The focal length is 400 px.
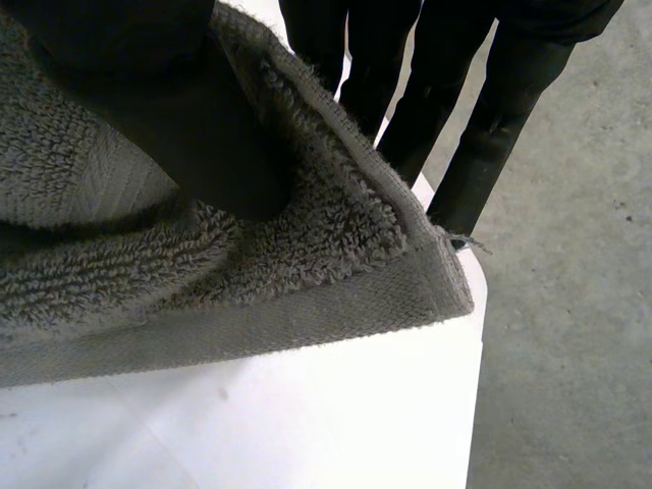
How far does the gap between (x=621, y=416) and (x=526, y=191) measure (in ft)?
1.42

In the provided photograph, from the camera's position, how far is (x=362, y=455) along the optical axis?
10.63 inches

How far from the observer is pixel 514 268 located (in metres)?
0.64

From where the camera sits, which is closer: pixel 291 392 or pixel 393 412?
pixel 291 392

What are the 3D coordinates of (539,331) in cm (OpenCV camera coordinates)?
(36.4, 15.2, 66.9)

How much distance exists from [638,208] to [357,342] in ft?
1.54

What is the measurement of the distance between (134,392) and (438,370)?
29.6 centimetres

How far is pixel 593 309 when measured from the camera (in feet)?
2.02

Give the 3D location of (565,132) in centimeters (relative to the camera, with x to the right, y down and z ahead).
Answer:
(32.6, -14.5, 53.3)

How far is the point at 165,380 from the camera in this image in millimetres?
196

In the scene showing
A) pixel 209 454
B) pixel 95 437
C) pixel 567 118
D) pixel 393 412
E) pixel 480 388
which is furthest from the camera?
pixel 480 388

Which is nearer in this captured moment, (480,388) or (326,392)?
(326,392)

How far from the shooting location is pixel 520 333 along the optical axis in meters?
0.69

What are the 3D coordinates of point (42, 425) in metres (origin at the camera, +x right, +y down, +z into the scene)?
(-0.109, 0.072, 0.155)

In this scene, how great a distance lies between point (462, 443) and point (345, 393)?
16.3 cm

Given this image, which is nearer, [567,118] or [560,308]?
[567,118]

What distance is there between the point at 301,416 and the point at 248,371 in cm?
4.6

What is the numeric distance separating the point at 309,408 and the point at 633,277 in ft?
1.84

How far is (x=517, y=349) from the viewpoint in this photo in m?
0.70

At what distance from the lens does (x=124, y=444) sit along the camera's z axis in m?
0.17

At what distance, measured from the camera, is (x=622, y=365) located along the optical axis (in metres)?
0.63

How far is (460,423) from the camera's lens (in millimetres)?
383

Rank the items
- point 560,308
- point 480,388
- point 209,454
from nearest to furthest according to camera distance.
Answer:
point 209,454
point 560,308
point 480,388
